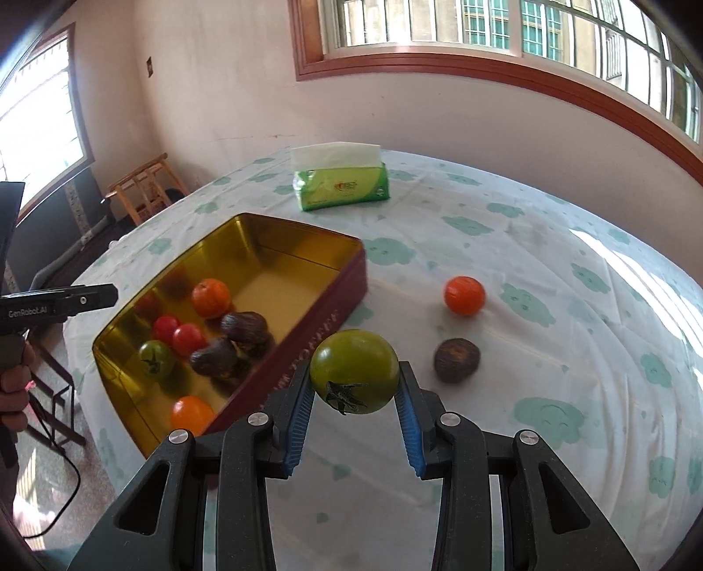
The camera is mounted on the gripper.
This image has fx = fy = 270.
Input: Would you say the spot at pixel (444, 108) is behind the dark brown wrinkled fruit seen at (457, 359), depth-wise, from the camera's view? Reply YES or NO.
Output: YES.
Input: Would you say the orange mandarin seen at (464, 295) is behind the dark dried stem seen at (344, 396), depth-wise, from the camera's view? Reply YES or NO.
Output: YES.
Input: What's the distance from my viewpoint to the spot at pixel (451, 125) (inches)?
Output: 24.9 inches.
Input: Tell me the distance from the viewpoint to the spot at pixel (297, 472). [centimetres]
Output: 14.7 centimetres.
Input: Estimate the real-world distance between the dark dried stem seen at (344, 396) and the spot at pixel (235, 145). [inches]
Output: 62.7 inches.
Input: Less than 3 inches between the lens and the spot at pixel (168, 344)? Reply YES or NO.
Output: NO.
